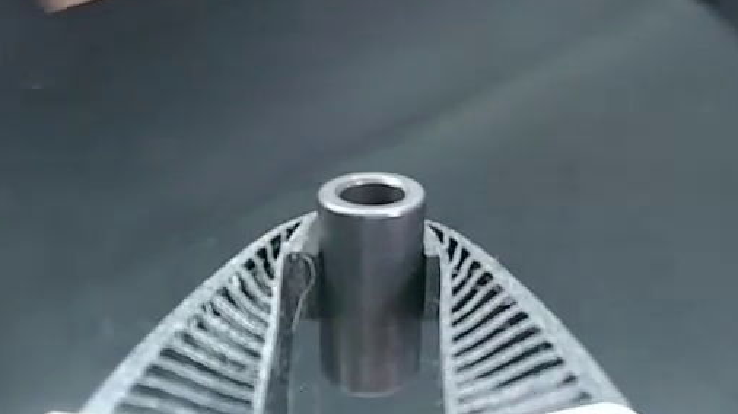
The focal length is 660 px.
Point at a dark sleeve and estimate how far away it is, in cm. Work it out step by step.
Position in the image: (369, 296)
Edge pixels: (317, 283), (424, 285)
Size in the image = sqrt((424 - 317)**2 + (285 - 283)**2) = 107 px
Physical size ~ 2.0 cm
Distance from the camera = focal length * physical size / size in the image = 660 * 2.0 / 107 = 12.3 cm
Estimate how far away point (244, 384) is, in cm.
8.8
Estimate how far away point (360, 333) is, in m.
0.121
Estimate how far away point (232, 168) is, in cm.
39.7
